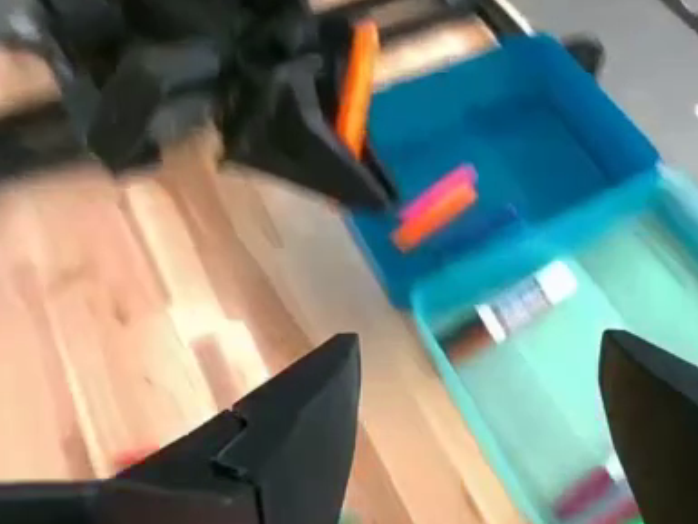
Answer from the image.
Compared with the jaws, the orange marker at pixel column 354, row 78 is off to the left.
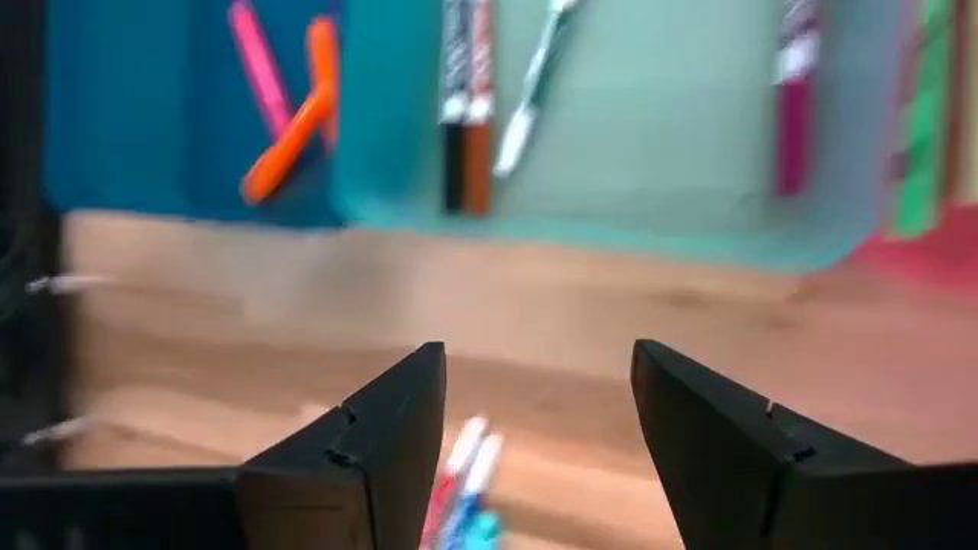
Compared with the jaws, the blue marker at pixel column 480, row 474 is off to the left.
